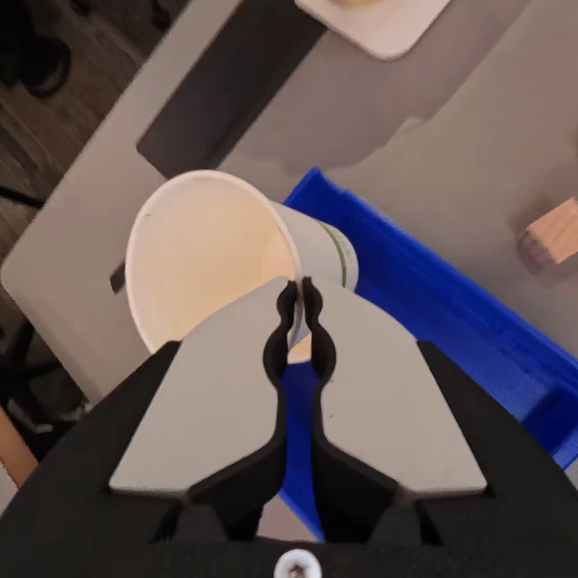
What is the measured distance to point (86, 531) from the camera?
5.7cm

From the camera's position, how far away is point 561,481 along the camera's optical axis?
6.1cm

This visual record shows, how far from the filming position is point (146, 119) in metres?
0.510

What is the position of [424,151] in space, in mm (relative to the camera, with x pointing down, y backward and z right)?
(-137, -388, 138)

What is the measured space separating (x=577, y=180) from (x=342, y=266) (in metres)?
0.301

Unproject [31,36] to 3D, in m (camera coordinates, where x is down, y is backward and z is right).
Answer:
(-1.001, -1.634, -1.014)

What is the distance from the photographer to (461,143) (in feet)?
1.236

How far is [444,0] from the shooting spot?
15.53 inches

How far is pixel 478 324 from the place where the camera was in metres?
0.327

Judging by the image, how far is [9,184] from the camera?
1670 mm

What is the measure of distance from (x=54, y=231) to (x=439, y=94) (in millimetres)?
506

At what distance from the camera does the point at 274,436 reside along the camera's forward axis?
0.070m

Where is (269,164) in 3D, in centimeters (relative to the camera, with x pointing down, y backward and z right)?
(-14.0, -44.4, -1.9)

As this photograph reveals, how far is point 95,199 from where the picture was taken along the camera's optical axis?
524mm

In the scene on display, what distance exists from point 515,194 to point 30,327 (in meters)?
1.537

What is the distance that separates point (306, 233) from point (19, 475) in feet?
1.385

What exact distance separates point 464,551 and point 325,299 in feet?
0.227
